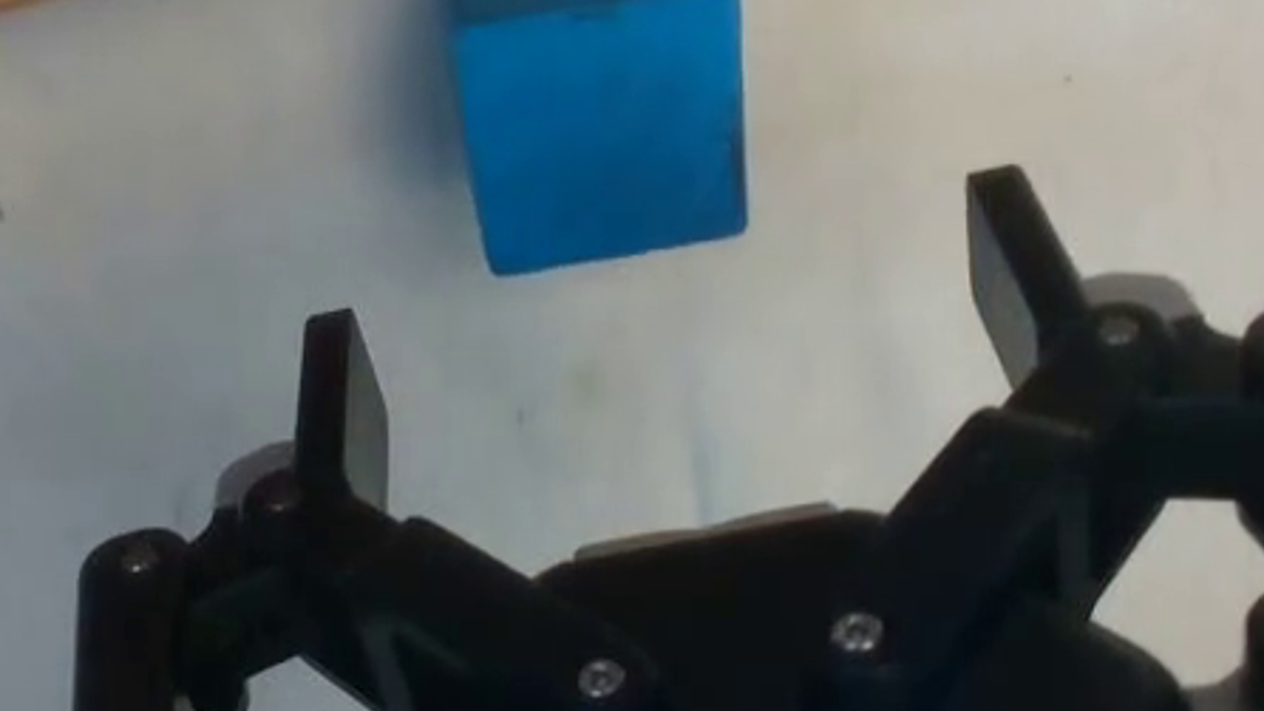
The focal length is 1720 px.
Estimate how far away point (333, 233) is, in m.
0.363
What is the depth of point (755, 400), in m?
0.398
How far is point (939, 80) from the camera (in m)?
0.353
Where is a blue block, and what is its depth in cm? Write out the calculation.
Pixel: (593, 15)
Opposite edges: (460, 103), (740, 56)
Size in the image = √((740 - 460)² + (103 - 56)²) = 284 px
Physical size ≈ 4.8 cm
Depth = focal length × physical size / size in the image = 1720 × 4.8 / 284 = 29.1 cm
